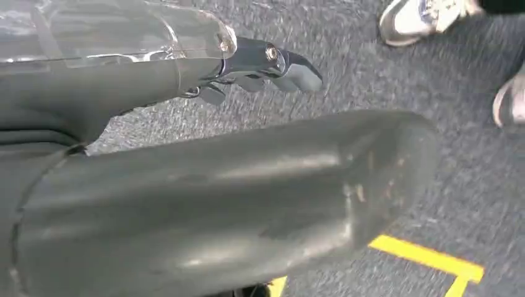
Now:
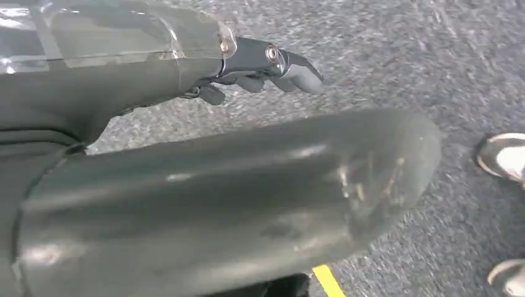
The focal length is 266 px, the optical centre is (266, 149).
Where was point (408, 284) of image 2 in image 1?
out of view
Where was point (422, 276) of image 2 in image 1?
out of view
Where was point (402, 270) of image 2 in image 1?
out of view
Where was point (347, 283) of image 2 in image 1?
out of view
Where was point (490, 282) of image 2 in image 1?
out of view
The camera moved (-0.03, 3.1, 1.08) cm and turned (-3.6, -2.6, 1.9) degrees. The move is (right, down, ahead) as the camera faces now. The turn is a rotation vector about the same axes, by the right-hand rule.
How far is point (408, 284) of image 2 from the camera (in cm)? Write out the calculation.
Same point in image 1: out of view, so can't triangulate
Estimated depth ≈ 64.9 cm
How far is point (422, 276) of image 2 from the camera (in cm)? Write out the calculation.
Same point in image 1: out of view, so can't triangulate
Estimated depth ≈ 64.2 cm
